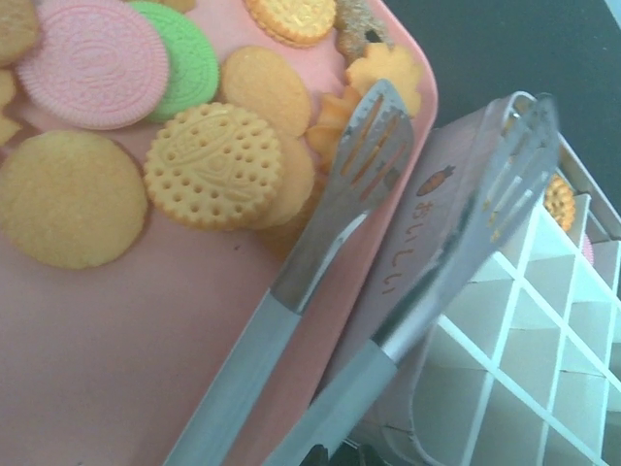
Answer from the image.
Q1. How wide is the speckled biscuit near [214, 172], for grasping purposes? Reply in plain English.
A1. The true width of the speckled biscuit near [214, 172] is 1.8 inches.

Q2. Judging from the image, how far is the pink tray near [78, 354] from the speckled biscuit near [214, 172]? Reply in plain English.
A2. As the crow flies, the pink tray near [78, 354] to the speckled biscuit near [214, 172] is 2.8 inches.

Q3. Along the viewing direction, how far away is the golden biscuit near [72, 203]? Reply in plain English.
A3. Along the camera's viewing axis, the golden biscuit near [72, 203] is 5.0 inches out.

